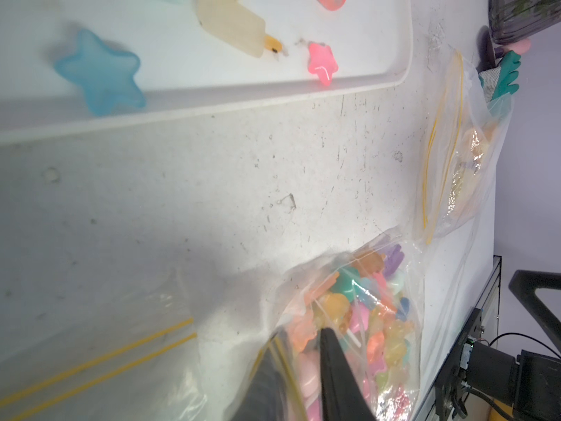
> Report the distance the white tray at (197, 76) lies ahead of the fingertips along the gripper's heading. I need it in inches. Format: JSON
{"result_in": 1.5}
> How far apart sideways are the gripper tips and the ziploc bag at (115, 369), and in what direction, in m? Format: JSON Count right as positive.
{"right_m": -0.067}
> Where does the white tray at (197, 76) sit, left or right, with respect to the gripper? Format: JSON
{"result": "left"}
